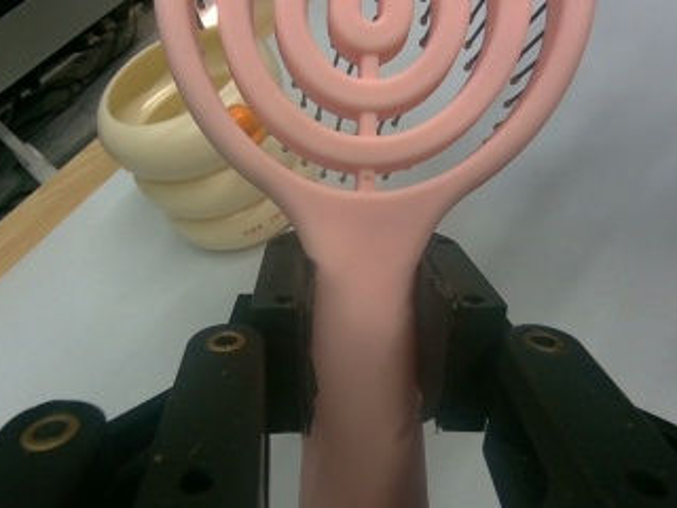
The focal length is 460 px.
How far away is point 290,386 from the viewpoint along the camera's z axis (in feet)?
0.24

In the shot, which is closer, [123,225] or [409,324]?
[409,324]

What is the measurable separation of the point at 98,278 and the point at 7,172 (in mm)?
1595

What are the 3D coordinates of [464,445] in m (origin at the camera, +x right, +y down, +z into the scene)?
(0.054, 0.082, 0.199)

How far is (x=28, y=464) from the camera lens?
1.95 inches

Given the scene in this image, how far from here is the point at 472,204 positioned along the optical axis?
26.7 cm

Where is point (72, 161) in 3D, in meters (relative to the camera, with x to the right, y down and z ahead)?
(-0.252, -0.087, 0.422)

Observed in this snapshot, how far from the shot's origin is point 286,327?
69mm

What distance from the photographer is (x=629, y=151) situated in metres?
0.26

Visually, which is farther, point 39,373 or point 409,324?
point 39,373

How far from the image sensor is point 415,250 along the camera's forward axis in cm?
8.0

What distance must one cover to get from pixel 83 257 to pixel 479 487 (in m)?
0.29

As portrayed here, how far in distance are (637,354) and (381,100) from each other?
0.633 feet

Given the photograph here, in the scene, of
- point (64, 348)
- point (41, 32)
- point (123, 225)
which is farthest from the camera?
point (41, 32)

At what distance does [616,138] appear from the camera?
269mm

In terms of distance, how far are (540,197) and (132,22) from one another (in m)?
2.16

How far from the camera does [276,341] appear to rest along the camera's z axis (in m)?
0.07
